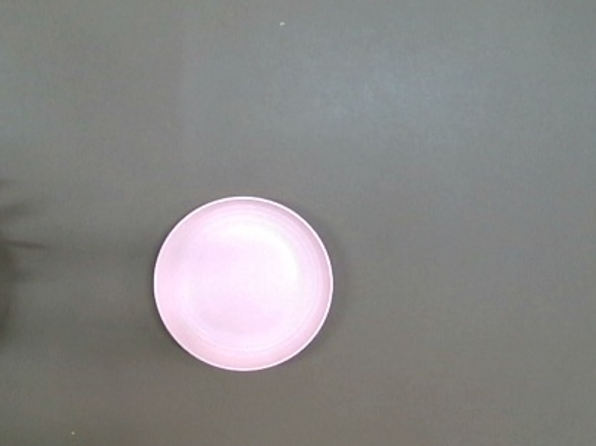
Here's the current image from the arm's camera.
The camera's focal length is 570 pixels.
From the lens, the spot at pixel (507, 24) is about 63cm away.
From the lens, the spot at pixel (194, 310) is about 64cm away.
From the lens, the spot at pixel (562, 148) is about 65cm away.
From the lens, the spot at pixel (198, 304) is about 64cm away.
